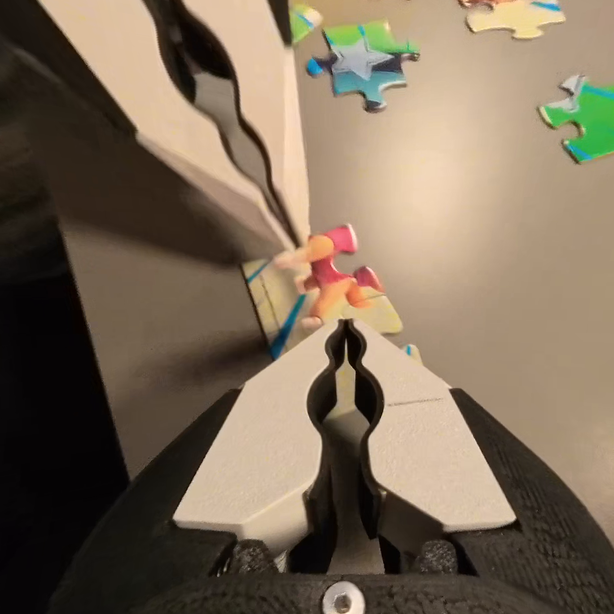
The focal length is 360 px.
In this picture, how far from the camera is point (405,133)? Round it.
21 centimetres.
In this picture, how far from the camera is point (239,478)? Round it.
7 centimetres.
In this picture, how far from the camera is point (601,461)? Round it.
12 centimetres.
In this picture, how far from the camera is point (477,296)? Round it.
16 centimetres.
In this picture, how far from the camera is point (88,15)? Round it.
13 centimetres.
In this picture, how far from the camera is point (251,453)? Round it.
8 centimetres.
